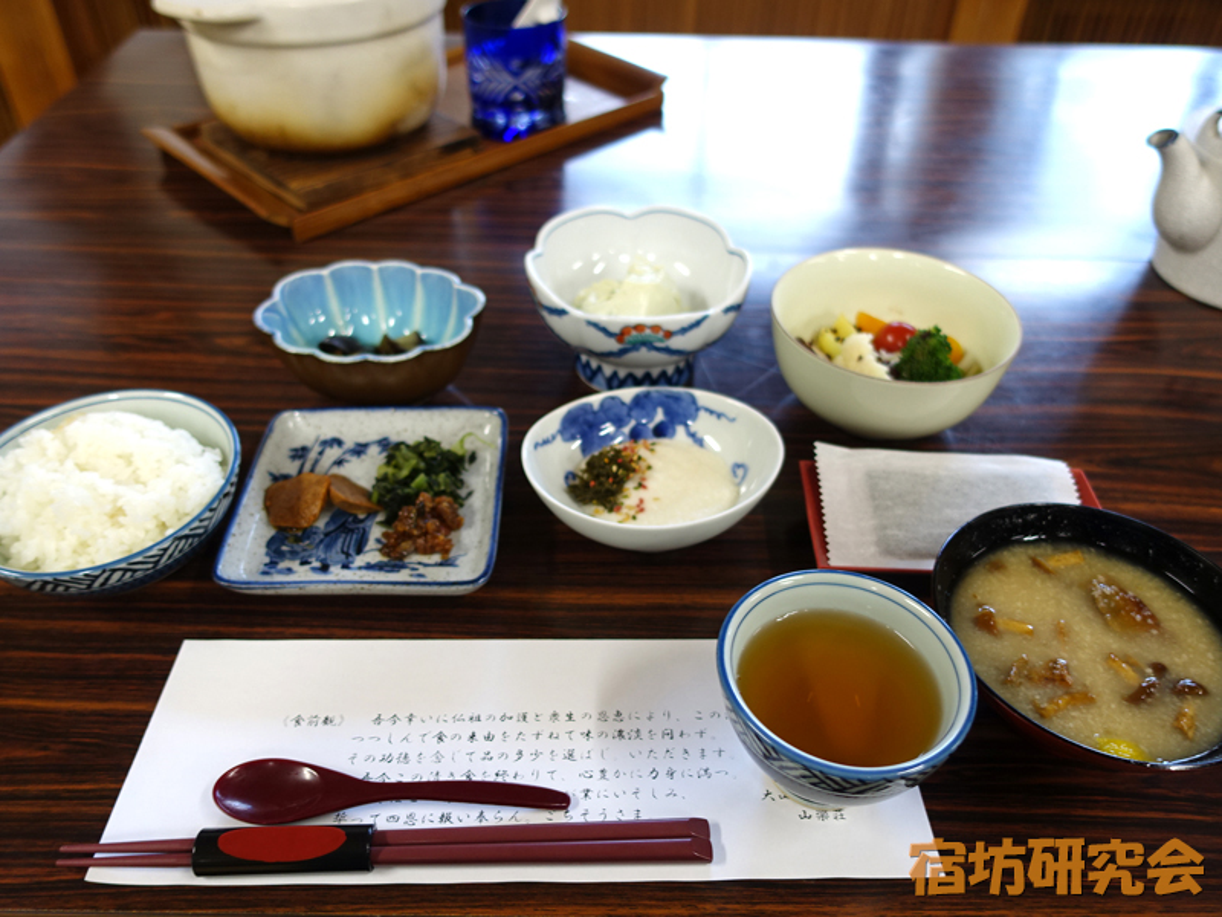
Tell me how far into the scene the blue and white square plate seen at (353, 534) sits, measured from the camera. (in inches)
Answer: 17.2 in
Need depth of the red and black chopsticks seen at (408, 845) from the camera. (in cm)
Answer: 33.3 cm
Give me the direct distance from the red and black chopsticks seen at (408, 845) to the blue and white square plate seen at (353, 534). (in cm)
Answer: 15.0 cm
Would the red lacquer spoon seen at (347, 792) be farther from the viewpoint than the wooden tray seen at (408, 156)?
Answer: no
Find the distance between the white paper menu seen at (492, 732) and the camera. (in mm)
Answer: 369 mm
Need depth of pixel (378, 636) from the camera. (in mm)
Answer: 401 mm
